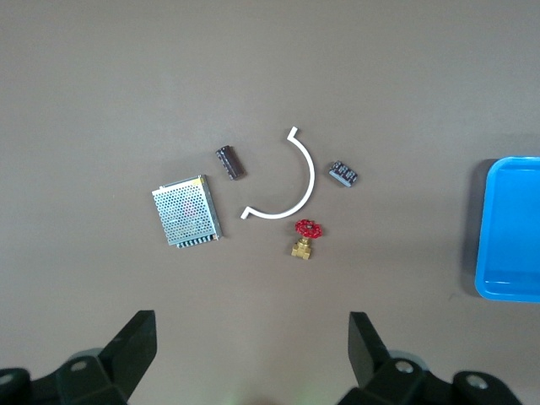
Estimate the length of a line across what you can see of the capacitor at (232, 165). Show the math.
Physical size ≈ 6.5 cm
Opposite edges: (222, 147), (239, 177)
Apparent size = √((239 − 222)² + (177 − 147)²) = 34 px
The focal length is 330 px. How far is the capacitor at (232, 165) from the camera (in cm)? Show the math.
Depth = focal length × physical size ÷ apparent size = 330 × 6.5 ÷ 34 = 63.1 cm
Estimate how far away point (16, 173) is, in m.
0.68
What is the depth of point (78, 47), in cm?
63.1
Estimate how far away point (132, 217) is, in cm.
67.0
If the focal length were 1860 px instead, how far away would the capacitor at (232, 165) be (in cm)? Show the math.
Depth = focal length × physical size ÷ apparent size = 1860 × 6.5 ÷ 34 = 355.6 cm
